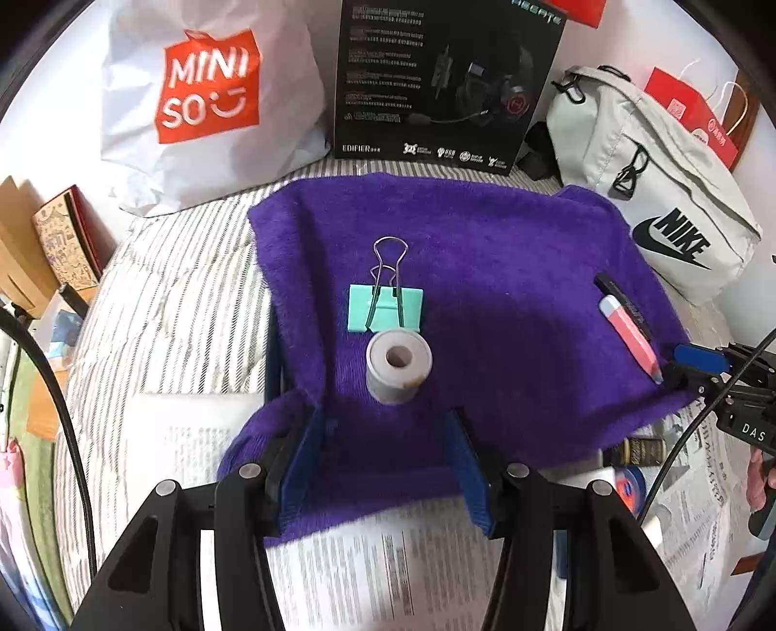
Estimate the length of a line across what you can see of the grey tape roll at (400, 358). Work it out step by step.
Actual size: about 3.0 cm
Edges: (366, 366), (431, 366)
Size in the image = 431 - 366 = 65 px
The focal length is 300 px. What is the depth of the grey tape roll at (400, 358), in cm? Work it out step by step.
Depth = focal length * actual size / size in the image = 300 * 3.0 / 65 = 13.8 cm
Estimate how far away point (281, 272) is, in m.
0.151
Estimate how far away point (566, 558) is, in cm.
5.6
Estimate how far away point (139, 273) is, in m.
0.188
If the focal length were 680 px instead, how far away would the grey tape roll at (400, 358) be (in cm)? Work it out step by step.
Depth = focal length * actual size / size in the image = 680 * 3.0 / 65 = 31.4 cm
